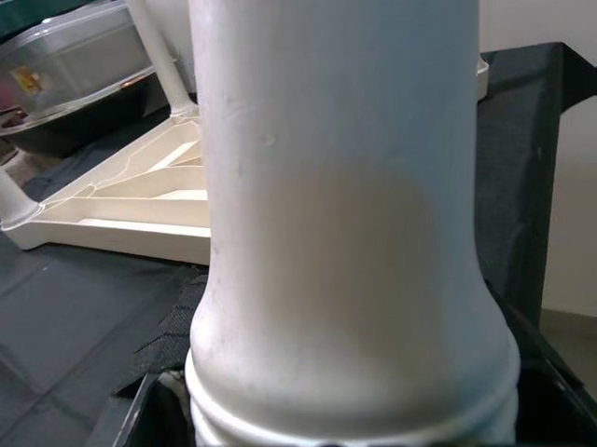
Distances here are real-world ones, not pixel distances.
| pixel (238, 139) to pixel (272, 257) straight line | 2.0 cm |
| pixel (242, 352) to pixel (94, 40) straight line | 83.4 cm |
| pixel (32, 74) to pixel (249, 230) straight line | 87.3 cm |
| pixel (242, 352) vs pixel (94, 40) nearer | pixel (242, 352) |
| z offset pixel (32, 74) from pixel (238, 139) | 65.7 cm |
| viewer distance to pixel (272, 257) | 6.5 cm |
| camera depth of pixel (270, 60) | 5.6 cm |
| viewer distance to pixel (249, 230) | 6.5 cm |
